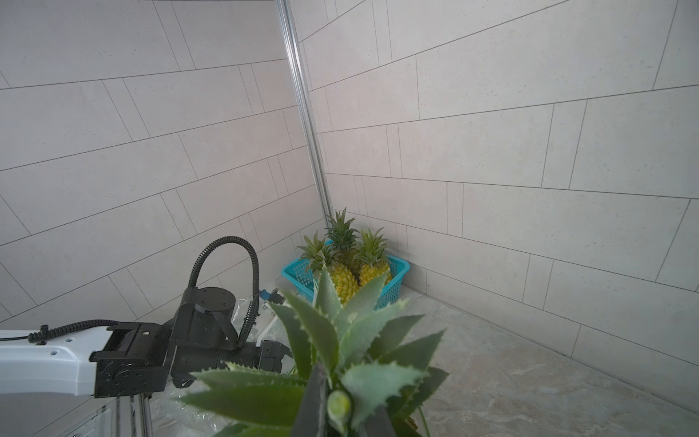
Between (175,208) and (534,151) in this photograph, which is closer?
(534,151)

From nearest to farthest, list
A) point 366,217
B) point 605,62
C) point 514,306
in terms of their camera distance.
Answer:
point 605,62 < point 514,306 < point 366,217

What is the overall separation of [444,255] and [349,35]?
21.56 inches

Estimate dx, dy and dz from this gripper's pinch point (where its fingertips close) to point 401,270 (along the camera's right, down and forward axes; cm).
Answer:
(17.8, 5.2, 60.7)

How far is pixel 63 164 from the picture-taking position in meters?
0.52

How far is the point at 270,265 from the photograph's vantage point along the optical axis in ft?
2.83

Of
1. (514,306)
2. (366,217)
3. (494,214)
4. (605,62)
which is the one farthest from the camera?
(366,217)

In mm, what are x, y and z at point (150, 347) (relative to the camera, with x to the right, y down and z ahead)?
(-247, 140, 321)

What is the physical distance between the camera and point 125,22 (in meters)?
0.53

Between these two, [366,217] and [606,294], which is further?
[366,217]

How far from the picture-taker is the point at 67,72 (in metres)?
0.50

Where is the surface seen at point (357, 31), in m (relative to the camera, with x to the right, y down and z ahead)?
(0.042, -0.421, 0.551)

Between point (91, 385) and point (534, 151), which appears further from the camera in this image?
point (534, 151)

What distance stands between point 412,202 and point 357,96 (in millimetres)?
289

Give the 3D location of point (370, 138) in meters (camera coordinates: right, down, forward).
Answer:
(0.084, -0.229, 0.650)

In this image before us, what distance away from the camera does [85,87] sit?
0.51 metres

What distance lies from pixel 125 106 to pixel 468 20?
2.351 ft

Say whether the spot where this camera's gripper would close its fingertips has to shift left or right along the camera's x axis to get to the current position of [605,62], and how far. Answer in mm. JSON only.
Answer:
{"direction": "right", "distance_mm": 347}

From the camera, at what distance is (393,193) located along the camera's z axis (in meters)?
0.67

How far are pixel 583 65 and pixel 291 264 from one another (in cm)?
76.6

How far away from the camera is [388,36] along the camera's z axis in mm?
507

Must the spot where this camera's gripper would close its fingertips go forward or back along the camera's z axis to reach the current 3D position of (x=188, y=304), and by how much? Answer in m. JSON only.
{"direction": "forward", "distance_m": 0.233}

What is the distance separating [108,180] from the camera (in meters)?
0.56

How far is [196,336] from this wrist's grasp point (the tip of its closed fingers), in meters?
0.31

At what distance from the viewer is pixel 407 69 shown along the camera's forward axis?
0.51 m

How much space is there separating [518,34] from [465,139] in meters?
0.16

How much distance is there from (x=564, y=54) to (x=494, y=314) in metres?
0.50
